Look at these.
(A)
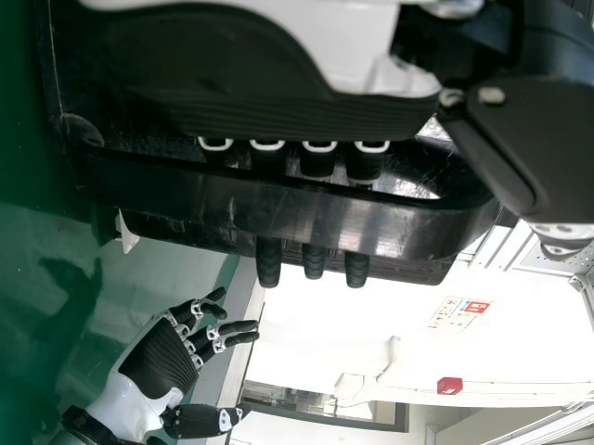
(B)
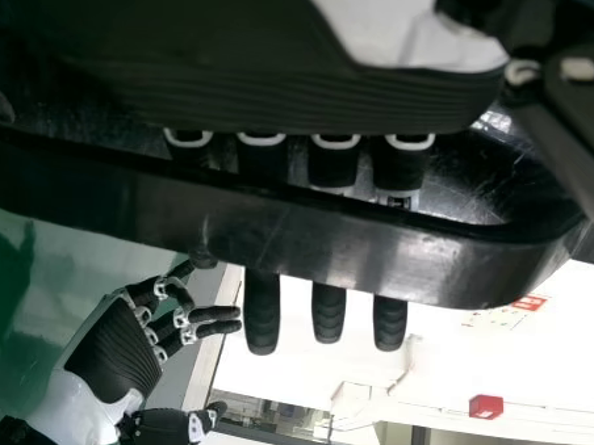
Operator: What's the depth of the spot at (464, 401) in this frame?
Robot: 93.2 cm
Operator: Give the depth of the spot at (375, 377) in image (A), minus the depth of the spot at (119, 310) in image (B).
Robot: 58.2 cm
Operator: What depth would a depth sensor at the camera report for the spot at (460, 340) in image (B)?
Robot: 91.2 cm
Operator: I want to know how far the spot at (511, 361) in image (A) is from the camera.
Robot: 86.9 cm
